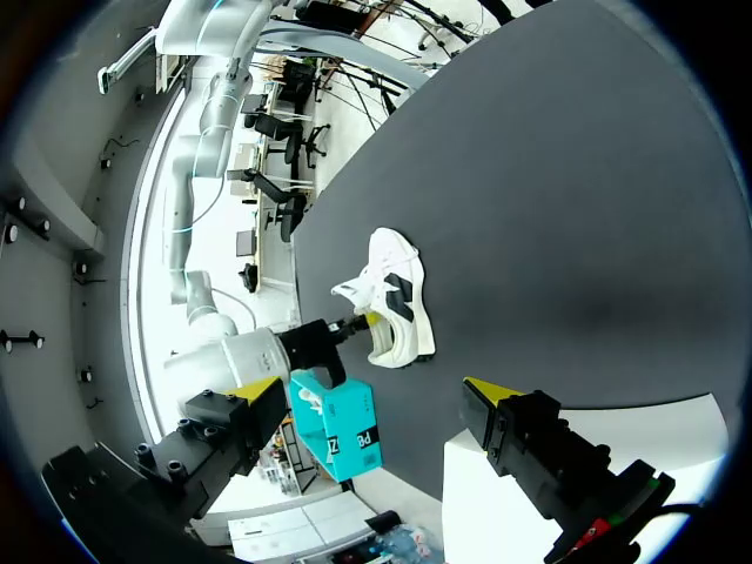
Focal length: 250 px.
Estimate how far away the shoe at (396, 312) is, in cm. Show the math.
Actual size ~ 21.4 cm
Endpoints: (369, 261), (421, 356)
Apparent size = sqrt((421 - 369)**2 + (356 - 261)**2) = 108 px
Depth = focal length * actual size / apparent size = 250 * 21.4 / 108 = 49.5 cm
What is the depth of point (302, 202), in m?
2.555
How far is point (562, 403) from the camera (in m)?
0.247
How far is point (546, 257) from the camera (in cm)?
27.8
